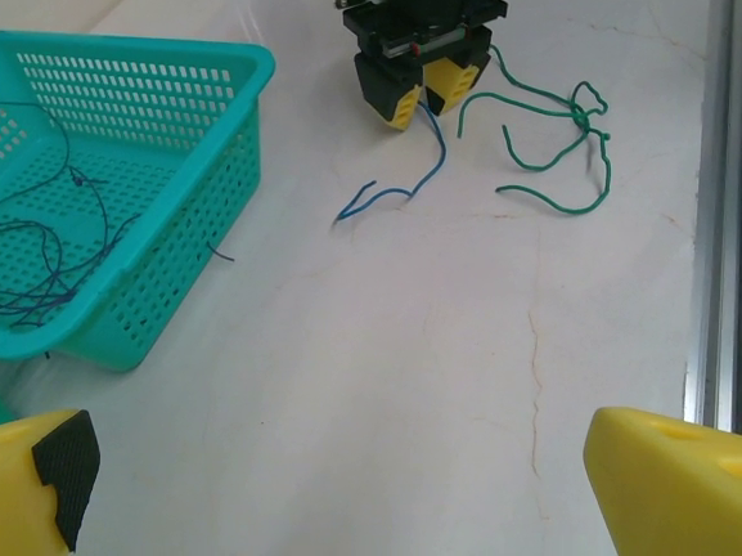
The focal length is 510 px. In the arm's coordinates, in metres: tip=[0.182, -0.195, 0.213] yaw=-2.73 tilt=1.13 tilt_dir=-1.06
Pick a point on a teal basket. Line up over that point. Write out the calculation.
Teal basket: at (138, 55)
Where the gripper would land: below the picture
Offset right in the picture ≈ -0.183 m
Offset up in the picture ≈ 0.348 m
Picture right, in the arm's axes = (cos(yaw), sin(yaw)) = (cos(-2.73), sin(-2.73)) = (-0.916, -0.400)
Picture up, in the arm's axes = (-sin(yaw), cos(yaw)) = (0.400, -0.916)
Move = offset right × picture right + offset up × picture up = -0.183 × (-0.916, -0.400) + 0.348 × (0.400, -0.916) = (0.307, -0.246) m
New position = tip + move = (0.182, -0.195) + (0.307, -0.246) = (0.489, -0.441) m
Distance to move = √(0.307² + (-0.246)²) = 0.393 m
Lined up to begin with (within 0.02 m)? 0.393 ≥ 0.02, so no
